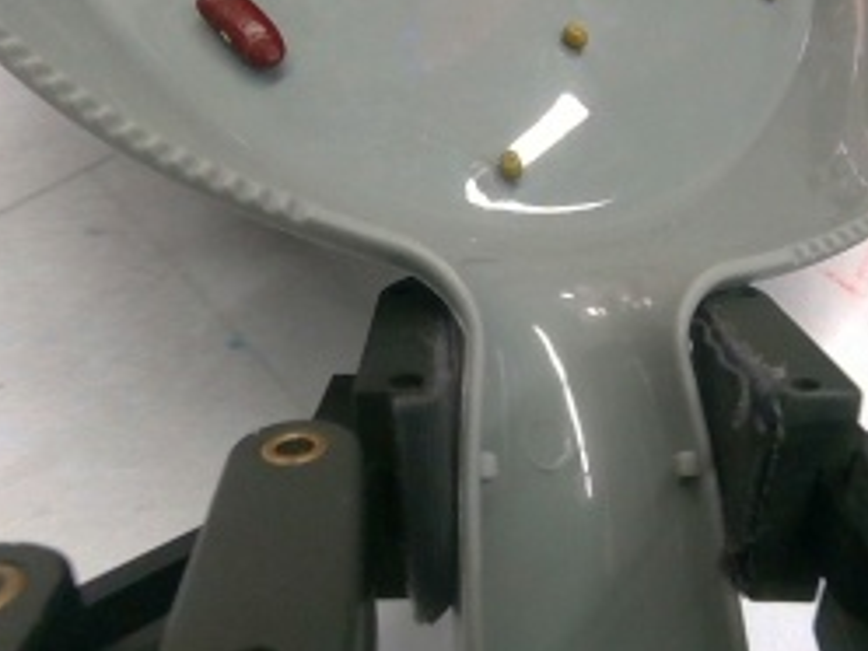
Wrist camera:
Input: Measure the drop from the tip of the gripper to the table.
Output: around 1.5 inches
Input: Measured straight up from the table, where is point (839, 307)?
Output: around 0.0 inches
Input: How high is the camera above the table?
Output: around 5.2 inches
